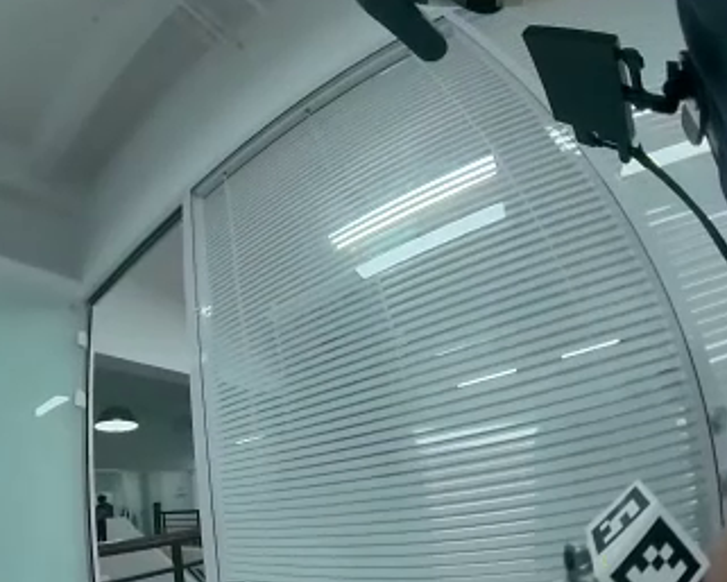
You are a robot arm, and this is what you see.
Prompt: Please tell me the depth of pixel [139, 397] as seen from the camera. In meters, please. Just the number.
Response: 2.07

Prompt: Does pixel [127, 399] fall at a range of less than 1.5 metres from the camera?
Response: no

Prompt: What's the depth to pixel [137, 123] (meters)? Just the number.
Response: 1.82

Prompt: Camera distance of pixel [522, 338] (meters)? Just the number.
Response: 0.72

Prompt: How far do you reckon pixel [175, 220] is from pixel [137, 123] (meters)? Just the number.
Response: 1.04

